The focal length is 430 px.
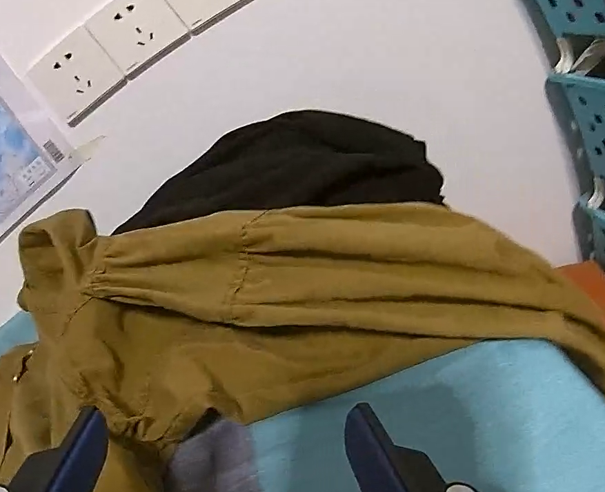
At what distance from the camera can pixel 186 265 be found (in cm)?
21.9

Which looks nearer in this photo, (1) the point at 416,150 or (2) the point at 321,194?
(2) the point at 321,194

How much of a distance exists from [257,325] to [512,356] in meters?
0.12

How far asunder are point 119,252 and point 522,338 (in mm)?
219

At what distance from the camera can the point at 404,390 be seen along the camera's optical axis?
17.0cm

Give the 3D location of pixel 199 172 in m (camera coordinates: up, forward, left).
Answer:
(0.072, 0.397, 0.096)

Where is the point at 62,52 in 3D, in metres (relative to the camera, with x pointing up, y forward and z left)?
(0.223, 0.377, 0.247)

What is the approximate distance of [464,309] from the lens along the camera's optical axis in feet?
0.55

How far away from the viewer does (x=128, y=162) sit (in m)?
0.44

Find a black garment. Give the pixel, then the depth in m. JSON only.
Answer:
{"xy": [304, 162], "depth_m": 0.335}

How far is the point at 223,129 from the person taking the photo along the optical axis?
450mm

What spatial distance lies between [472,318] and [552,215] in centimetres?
54.2

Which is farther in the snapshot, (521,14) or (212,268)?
(521,14)

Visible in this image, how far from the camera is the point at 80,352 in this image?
218 millimetres

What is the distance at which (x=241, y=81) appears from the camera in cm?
43.5

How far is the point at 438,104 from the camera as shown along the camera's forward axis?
1.594ft

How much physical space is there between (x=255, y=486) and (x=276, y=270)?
10.0cm

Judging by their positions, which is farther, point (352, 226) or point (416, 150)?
point (416, 150)
